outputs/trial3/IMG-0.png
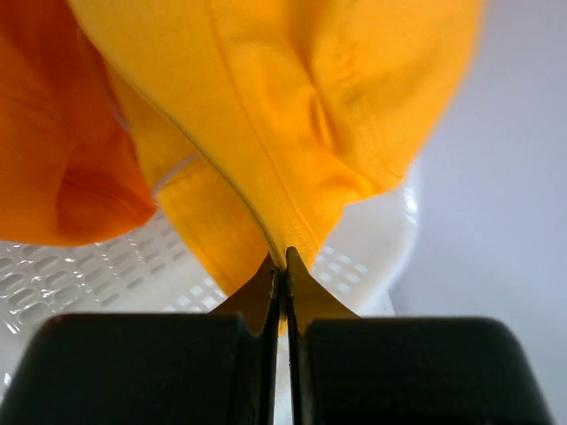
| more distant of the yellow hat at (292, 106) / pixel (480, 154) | pixel (480, 154) |
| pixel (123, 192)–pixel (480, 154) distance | 26.3 centimeters |
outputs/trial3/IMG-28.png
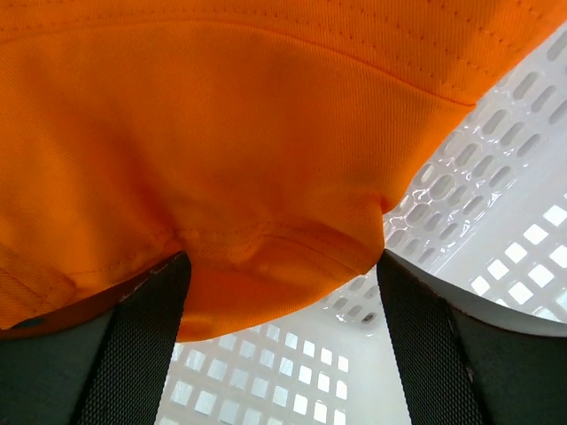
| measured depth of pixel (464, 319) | 7.8 centimeters |
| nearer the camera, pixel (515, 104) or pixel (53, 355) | pixel (53, 355) |
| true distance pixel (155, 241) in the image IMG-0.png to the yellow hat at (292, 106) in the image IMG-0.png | 11.3 centimeters |
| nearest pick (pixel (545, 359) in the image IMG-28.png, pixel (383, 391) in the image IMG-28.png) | pixel (545, 359) in the image IMG-28.png |
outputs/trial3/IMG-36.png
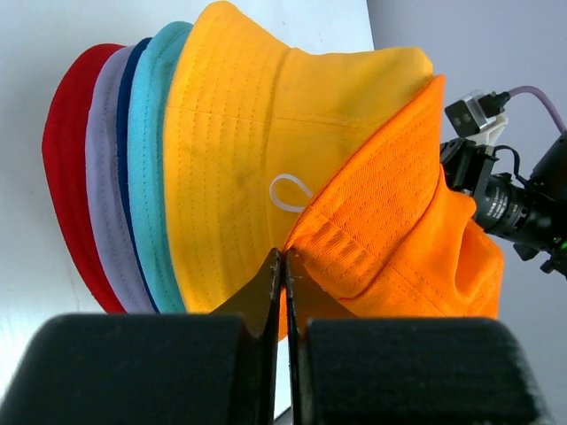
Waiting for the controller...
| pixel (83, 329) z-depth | 3.3 centimeters |
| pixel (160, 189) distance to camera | 19.2 centimeters |
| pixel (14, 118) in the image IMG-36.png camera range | 25.4 centimeters |
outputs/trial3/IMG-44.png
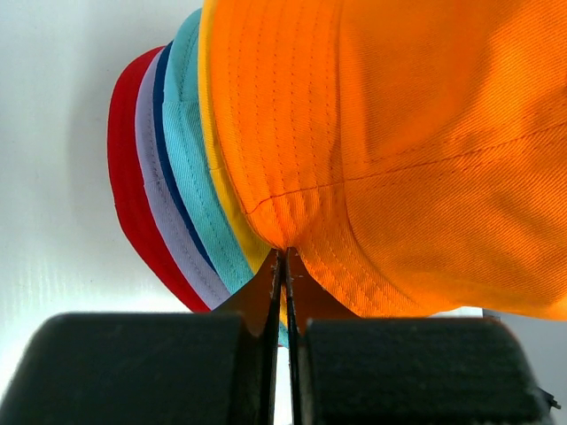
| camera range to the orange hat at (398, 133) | 13.2 centimeters |
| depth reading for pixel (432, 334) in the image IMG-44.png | 3.2 centimeters |
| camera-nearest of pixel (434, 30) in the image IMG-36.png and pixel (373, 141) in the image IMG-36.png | pixel (373, 141) in the image IMG-36.png |
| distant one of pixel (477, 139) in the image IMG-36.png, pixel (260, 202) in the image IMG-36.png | pixel (477, 139) in the image IMG-36.png |
